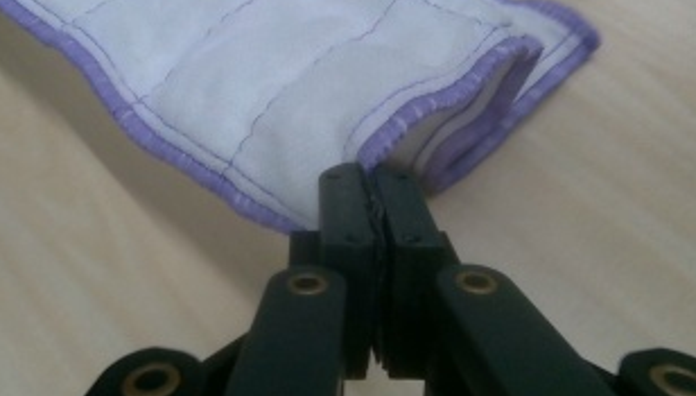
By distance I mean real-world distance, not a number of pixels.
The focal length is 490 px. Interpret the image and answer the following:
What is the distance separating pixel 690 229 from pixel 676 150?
2.9 centimetres

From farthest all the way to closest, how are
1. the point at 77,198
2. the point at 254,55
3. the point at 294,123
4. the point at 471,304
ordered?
1. the point at 77,198
2. the point at 254,55
3. the point at 294,123
4. the point at 471,304

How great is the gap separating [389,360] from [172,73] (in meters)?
0.118

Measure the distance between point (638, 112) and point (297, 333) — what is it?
17.1 centimetres

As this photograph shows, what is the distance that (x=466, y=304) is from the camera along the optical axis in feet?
0.221

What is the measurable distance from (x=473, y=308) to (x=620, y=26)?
0.590 ft

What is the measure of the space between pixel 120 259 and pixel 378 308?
11.8cm

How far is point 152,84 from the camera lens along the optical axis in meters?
0.154

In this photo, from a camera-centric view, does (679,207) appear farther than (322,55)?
Yes

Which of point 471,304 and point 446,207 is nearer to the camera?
point 471,304

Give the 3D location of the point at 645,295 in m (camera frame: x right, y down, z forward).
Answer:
(0.090, 0.029, 0.156)

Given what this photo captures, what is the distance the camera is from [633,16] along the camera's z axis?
0.653 feet

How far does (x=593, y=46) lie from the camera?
7.59 inches

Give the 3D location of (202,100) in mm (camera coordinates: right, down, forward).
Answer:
(-43, -29, 142)

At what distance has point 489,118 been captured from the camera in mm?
158

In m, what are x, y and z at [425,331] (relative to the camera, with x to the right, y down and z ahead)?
(0.012, 0.020, 0.078)

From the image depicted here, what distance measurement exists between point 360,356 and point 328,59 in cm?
8.7

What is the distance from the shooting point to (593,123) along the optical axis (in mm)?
180

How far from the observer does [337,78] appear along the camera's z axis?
0.129 meters

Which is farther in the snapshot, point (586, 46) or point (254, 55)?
point (586, 46)

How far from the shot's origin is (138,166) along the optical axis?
180 mm

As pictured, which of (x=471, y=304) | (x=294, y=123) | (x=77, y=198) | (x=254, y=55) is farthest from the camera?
(x=77, y=198)

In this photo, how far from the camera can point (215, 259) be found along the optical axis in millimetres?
165
